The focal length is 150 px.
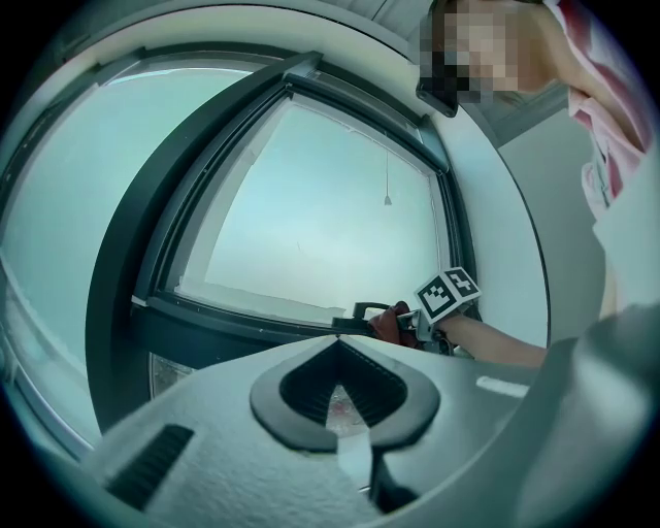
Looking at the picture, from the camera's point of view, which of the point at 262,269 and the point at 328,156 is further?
the point at 328,156

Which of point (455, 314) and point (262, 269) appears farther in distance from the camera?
point (262, 269)

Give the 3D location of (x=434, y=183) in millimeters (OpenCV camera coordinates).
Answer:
(502, -387, 647)

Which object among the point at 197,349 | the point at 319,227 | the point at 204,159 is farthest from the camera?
the point at 319,227

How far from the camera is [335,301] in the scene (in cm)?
35.6

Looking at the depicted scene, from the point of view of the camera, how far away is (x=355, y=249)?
0.410 metres

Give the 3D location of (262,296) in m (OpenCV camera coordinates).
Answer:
(-0.145, 0.073, 0.299)

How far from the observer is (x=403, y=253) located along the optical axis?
0.482m

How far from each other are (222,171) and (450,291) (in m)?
0.498

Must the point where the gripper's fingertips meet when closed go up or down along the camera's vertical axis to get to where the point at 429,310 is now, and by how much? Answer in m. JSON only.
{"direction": "down", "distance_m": 0.028}

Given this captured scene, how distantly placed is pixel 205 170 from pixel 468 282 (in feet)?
1.708

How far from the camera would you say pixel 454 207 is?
564mm

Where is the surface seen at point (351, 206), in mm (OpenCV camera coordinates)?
(52, -157, 436)

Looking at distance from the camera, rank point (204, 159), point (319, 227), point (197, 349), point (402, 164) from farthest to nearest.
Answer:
point (402, 164), point (319, 227), point (204, 159), point (197, 349)

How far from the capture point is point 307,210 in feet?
1.246

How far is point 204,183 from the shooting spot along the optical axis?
24.1 centimetres

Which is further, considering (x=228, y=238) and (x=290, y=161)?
(x=290, y=161)

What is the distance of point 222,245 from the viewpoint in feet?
0.941

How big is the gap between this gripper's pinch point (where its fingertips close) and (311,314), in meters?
0.234

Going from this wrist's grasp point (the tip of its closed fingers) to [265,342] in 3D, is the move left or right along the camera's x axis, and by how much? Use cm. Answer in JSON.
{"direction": "left", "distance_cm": 11.5}

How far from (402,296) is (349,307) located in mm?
189

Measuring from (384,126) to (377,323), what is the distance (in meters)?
0.698

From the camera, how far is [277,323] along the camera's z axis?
24.9cm

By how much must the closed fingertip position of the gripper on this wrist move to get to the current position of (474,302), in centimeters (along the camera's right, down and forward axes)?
(21.5, 1.2, 8.2)

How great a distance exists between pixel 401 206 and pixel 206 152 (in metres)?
0.594

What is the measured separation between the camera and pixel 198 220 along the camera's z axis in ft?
0.836

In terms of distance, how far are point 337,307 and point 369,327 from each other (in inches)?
3.34
